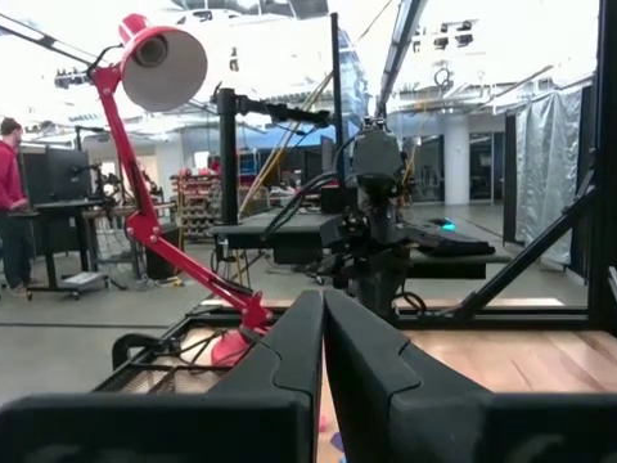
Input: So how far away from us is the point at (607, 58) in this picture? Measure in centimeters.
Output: 64.0
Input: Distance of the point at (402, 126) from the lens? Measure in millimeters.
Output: 4569
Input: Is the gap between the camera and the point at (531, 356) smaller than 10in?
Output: No
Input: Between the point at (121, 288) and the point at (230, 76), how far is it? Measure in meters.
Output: 2.400
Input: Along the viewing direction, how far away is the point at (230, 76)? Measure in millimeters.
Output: 4283
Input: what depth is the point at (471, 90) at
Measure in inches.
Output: 173.6
